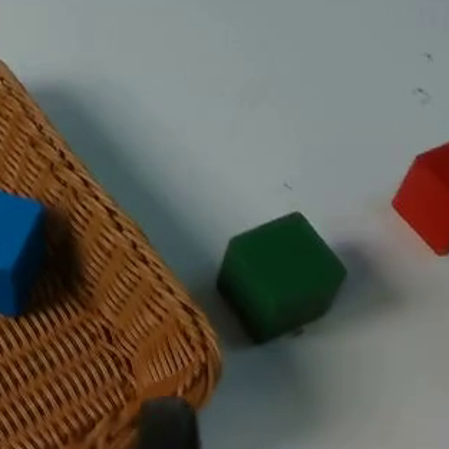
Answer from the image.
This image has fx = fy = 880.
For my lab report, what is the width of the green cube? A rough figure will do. That'd be about 65 mm.
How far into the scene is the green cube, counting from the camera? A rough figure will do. 489 mm, roughly.
